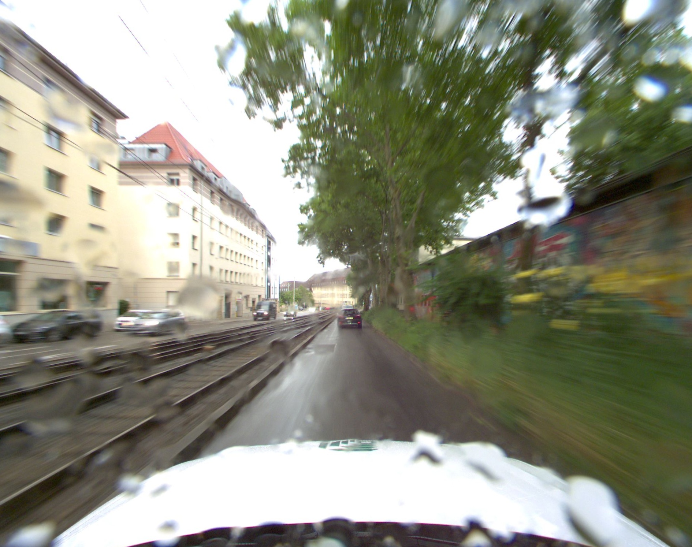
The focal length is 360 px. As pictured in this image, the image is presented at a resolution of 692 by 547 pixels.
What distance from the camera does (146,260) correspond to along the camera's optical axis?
36026 millimetres

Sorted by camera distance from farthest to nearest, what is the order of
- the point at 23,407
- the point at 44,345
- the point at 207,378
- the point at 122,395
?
the point at 44,345 > the point at 207,378 > the point at 122,395 > the point at 23,407

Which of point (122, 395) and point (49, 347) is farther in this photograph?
point (49, 347)

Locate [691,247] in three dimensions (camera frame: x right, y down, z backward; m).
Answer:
(6.59, -0.47, -6.92)

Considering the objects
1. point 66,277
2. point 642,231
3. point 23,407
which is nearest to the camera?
point 23,407

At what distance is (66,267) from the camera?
2409 cm

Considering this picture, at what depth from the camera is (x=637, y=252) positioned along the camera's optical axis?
8228 millimetres

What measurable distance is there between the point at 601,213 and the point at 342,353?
7980 millimetres

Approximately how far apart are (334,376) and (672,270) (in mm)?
7177

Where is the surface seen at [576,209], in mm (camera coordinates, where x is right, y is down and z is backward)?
(7285, -1961, -11566)

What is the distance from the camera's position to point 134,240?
36.2m

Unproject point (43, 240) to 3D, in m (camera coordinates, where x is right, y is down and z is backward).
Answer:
(-19.07, -1.98, -22.40)

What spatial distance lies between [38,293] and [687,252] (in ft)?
97.0

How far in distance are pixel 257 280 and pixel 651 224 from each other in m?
60.3

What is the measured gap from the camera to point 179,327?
2213 centimetres

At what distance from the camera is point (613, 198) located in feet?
29.7

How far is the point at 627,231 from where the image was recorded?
853 centimetres

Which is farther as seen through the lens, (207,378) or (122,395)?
(207,378)

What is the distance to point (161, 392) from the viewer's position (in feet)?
20.7

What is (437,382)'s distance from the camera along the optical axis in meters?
6.66

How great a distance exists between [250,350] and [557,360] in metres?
10.7

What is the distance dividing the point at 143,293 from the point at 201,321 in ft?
20.5

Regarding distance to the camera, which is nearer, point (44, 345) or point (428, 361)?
point (428, 361)
